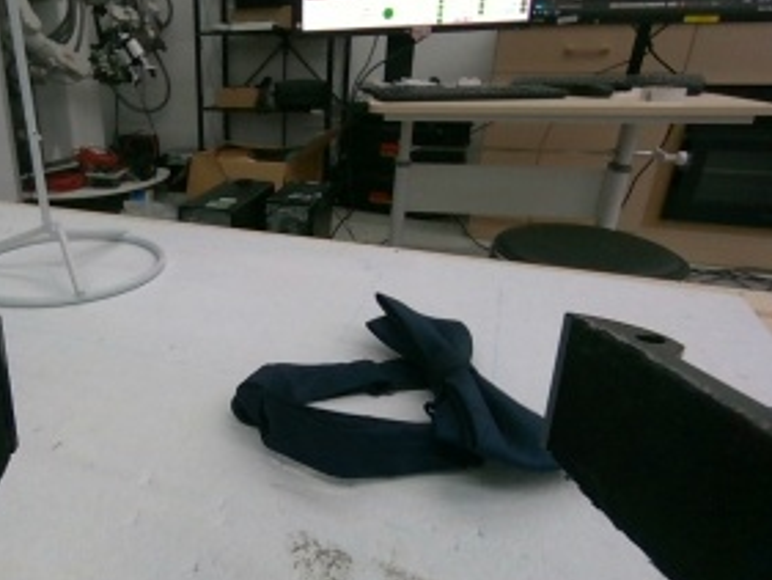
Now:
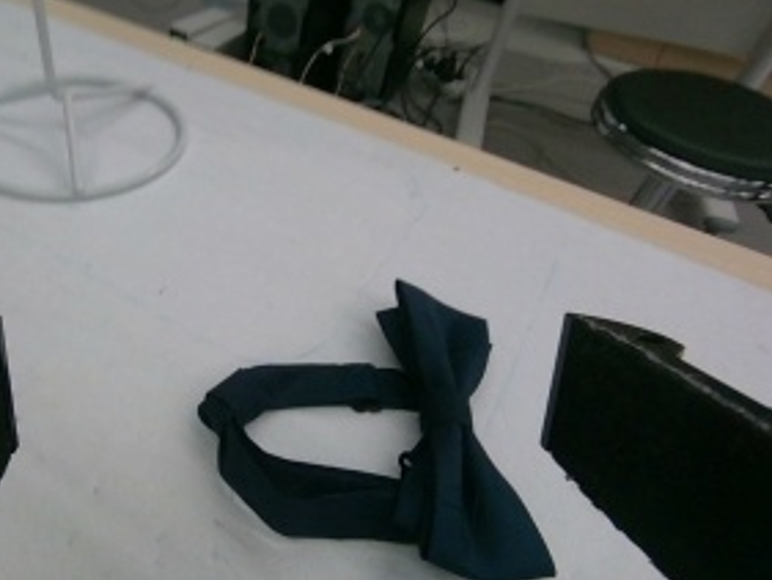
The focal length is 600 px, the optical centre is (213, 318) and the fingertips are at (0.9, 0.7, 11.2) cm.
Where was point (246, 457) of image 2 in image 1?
[289, 417]
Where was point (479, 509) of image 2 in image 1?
[508, 423]
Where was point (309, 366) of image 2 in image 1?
[321, 366]
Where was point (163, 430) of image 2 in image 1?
[202, 430]
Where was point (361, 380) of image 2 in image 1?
[370, 370]
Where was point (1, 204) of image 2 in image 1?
[10, 313]
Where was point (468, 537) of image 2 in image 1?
[508, 442]
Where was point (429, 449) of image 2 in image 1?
[449, 387]
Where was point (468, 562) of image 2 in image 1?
[517, 456]
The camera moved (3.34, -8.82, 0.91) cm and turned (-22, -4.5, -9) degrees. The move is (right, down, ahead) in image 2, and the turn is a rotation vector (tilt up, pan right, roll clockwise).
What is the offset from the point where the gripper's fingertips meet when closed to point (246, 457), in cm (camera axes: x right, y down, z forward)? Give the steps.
In image 1: (289, 417)
Lens distortion: small
Corrected for the turn = (289, 417) rotated by (22, 4.5, 9) degrees = (340, 199)
Parallax in y = 199 - 457 = -258 px
Pixels from centre = 199 - 318 = -119 px
Depth = (focal length * move down - pixels from centre * move ahead) / parallax = (600 * (-8.82) - (-119) * 0.91) / (-258) = (-5292 - (-108.29)) / (-258) = -5183.71 / (-258) = 20.1 cm
Right of the camera = (x - centre x) * depth / focal length = (246 - 213) * 20.1 / 600 = 1.1 cm
Down from the camera = (y - centre y) * depth / focal length = (457 - 318) * 20.1 / 600 = 4.7 cm
Offset = (right, down, depth) - fingertips = (1.1, 4.7, 20.1) - (0.9, 0.7, 11.2) = (0.2, 4.0, 8.9) cm
Between the fingers? no
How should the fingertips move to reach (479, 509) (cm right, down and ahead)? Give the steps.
In image 1: (508, 423)
Lens distortion: small
Corrected for the turn = (508, 423) rotated by (22, 4.5, 9) degrees = (564, 241)
Parallax in y = 241 - 509 = -268 px
Pixels from centre = 241 - 318 = -77 px
Depth = (focal length * move down - pixels from centre * move ahead) / parallax = (600 * (-8.82) - (-77) * 0.91) / (-268) = (-5292 - (-70.07)) / (-268) = -5221.93 / (-268) = 19.5 cm
Right of the camera = (x - centre x) * depth / focal length = (479 - 213) * 19.5 / 600 = 8.6 cm
Down from the camera = (y - centre y) * depth / focal length = (509 - 318) * 19.5 / 600 = 6.2 cm
Offset = (right, down, depth) - fingertips = (8.6, 6.2, 19.5) - (0.9, 0.7, 11.2) = (7.7, 5.5, 8.3) cm
Between the fingers? no
